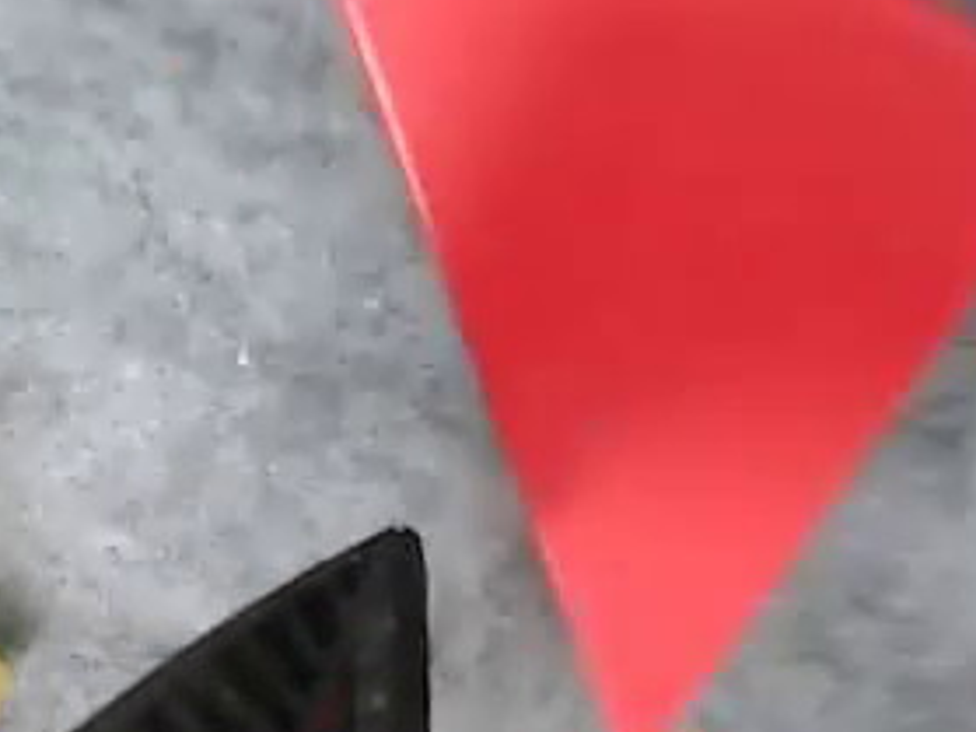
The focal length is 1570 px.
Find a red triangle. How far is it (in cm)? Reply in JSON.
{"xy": [659, 166], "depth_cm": 11.6}
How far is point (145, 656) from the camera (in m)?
0.146
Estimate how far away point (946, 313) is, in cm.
12.1
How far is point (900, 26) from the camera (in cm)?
11.3
